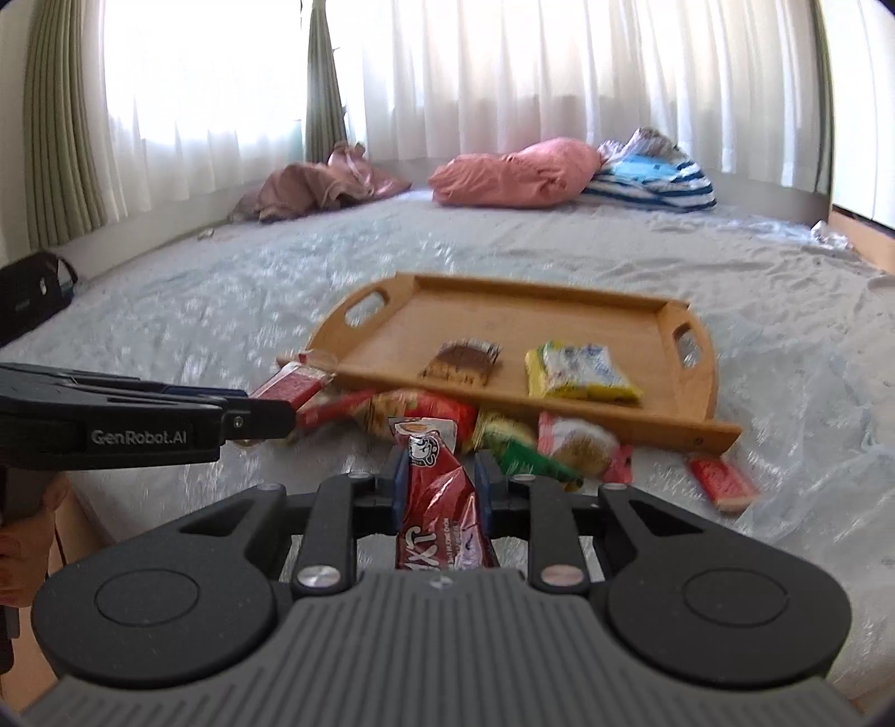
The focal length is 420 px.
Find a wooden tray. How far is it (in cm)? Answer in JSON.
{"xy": [559, 302], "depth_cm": 48.4}
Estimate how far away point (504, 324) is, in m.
0.44
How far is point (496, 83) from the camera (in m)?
1.50
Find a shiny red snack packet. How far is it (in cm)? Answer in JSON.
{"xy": [437, 492], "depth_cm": 12.6}
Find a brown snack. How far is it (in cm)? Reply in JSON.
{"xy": [464, 364], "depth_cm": 34.5}
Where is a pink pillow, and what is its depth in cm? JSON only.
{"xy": [515, 173], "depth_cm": 113.9}
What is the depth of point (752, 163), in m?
1.22
